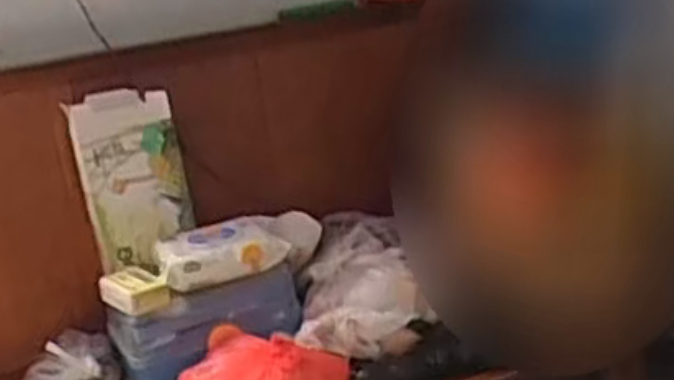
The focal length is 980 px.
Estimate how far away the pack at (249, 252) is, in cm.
179.2
